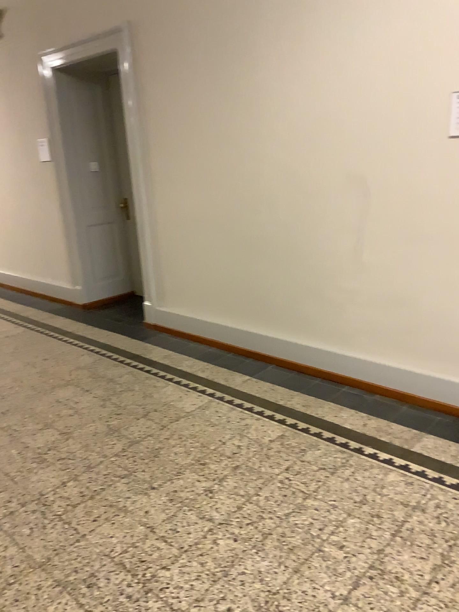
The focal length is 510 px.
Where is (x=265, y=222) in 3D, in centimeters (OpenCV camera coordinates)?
(26, -54, 353)

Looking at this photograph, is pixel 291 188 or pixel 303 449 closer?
pixel 303 449

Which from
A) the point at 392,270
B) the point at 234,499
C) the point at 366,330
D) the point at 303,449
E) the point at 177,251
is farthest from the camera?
the point at 177,251

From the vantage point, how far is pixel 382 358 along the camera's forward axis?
3166 mm

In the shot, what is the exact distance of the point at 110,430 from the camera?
9.73ft

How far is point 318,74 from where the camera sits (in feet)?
9.86

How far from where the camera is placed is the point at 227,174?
3.66 metres

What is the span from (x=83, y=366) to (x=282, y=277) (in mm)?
1674

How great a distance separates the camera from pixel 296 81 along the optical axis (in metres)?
3.11

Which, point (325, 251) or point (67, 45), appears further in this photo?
point (67, 45)

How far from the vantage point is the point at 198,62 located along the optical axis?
3629 millimetres

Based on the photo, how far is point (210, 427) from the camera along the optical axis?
2.94m

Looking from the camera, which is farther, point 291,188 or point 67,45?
point 67,45

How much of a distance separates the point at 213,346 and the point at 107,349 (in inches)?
34.9

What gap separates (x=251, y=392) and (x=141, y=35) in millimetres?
2874

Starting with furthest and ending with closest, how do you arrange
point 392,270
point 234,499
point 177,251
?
point 177,251
point 392,270
point 234,499

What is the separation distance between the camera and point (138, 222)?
439 cm

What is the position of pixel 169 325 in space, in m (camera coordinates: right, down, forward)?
(-0.51, 0.23, 4.43)

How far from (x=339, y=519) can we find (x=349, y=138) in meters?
2.05

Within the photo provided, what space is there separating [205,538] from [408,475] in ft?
3.32

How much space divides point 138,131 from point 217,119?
80 centimetres

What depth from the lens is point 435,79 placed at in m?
2.57

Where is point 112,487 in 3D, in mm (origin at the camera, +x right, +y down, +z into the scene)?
(-561, 910, 2443)
